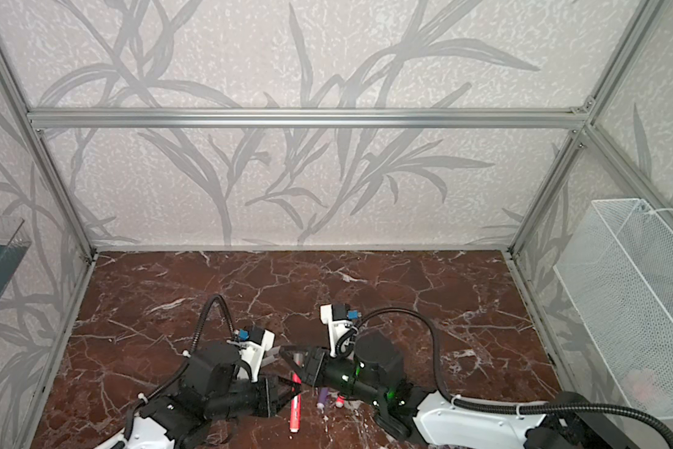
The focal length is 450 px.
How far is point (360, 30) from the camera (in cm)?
85.8
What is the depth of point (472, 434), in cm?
56.9
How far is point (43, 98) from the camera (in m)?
0.95
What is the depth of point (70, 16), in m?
0.83
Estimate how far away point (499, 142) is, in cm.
104.3
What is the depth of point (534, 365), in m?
1.02
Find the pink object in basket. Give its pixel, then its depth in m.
(641, 389), 0.741 m
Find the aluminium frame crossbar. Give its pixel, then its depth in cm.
(43, 120), 95.3 cm
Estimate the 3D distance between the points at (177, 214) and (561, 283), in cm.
90.8
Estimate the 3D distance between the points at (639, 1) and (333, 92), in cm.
56.3
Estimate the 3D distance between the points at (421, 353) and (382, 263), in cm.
28.5
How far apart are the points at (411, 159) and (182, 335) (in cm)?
68.4
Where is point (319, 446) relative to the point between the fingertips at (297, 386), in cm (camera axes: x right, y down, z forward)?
4.8, 13.9, 9.5
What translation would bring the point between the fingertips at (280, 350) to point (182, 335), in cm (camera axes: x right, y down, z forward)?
-23.2, -0.2, 23.9
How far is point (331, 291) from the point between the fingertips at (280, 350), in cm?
37.1
